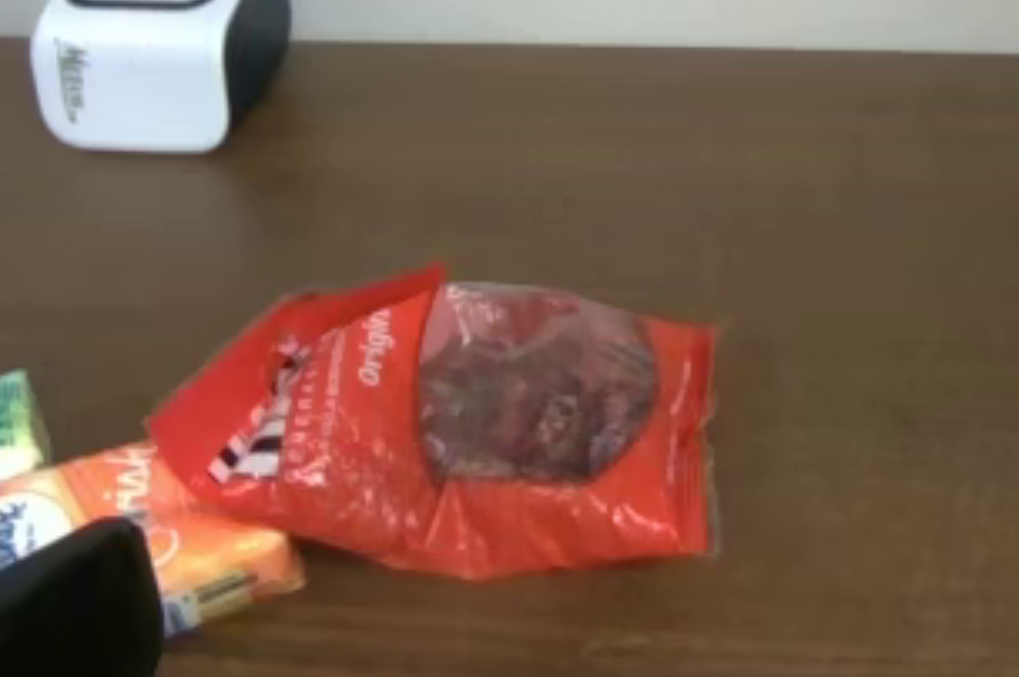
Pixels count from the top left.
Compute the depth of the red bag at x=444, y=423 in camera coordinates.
308 mm
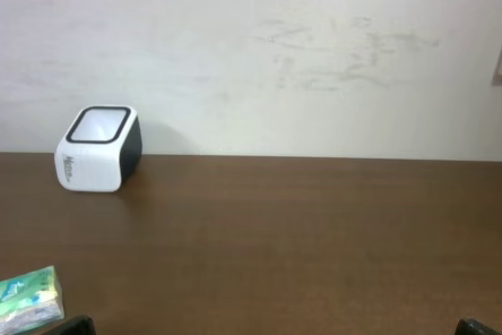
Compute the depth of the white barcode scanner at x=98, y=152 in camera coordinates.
486 mm
